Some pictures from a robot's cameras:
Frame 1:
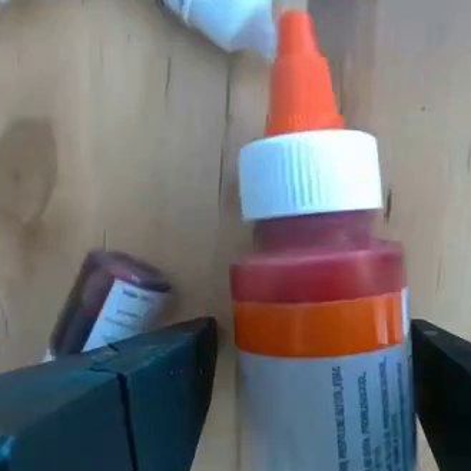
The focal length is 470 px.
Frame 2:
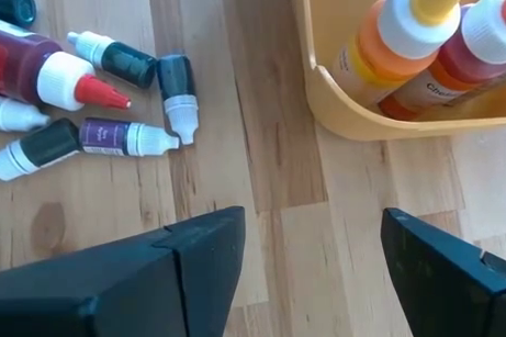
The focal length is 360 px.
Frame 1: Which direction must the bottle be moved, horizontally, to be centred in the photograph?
Left
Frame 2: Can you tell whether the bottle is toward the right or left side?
Left
